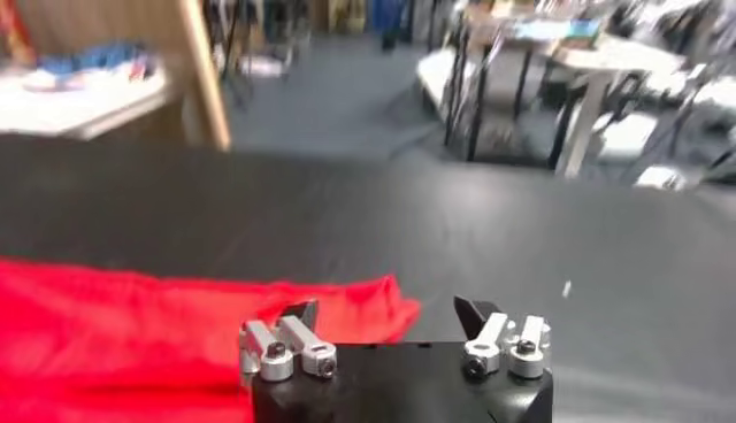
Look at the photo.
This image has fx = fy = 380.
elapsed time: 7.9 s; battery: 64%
What's the range from the camera to the point near (138, 328)? 12.6 inches
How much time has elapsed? 7.9 s
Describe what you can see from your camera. My open two-fingered gripper is at the bottom of the view, over a dark table with bright red fabric lying on the left. Beyond the table is a blurry room with a grey floor, a white surface on the left, and cluttered tables and equipment on the right.
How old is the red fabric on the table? I can't tell its age from the photo.
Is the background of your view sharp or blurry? The background is blurry, while the gripper in the foreground looks fairly sharp.
